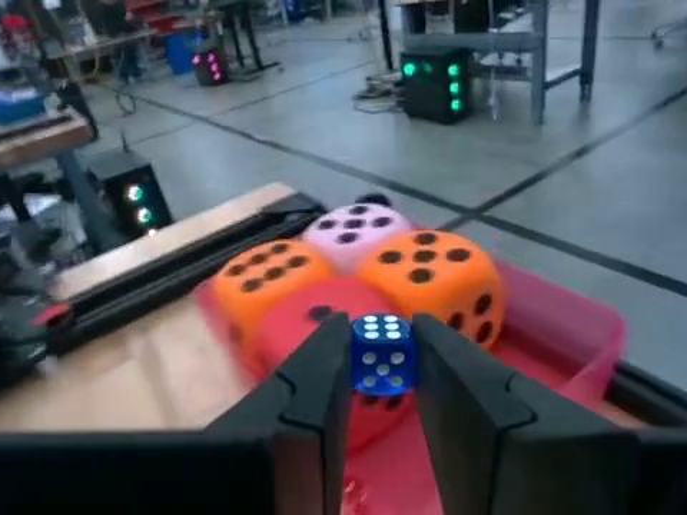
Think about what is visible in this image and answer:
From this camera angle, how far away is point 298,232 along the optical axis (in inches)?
21.36

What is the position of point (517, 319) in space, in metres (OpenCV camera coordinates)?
(0.125, 0.045, 0.334)

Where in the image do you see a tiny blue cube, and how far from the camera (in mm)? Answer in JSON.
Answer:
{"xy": [384, 355], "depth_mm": 102}

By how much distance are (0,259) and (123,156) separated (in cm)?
223.5

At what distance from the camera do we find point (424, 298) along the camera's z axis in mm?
289

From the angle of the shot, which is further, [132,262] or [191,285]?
[132,262]

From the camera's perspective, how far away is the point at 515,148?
2.765m

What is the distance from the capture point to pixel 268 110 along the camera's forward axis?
14.859 ft

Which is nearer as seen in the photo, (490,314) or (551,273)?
(490,314)

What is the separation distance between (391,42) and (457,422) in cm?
500.0

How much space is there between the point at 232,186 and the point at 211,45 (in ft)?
11.591

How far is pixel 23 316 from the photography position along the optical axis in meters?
0.446

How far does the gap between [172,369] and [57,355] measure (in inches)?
5.14

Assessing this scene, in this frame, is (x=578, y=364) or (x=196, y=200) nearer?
(x=578, y=364)

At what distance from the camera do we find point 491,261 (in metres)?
0.317

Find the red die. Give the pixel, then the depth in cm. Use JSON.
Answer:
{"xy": [314, 309], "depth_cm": 29.2}

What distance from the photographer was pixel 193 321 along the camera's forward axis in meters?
0.451

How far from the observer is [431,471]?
27.5 centimetres

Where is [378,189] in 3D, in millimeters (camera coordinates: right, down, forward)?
(197, -385, 2636)
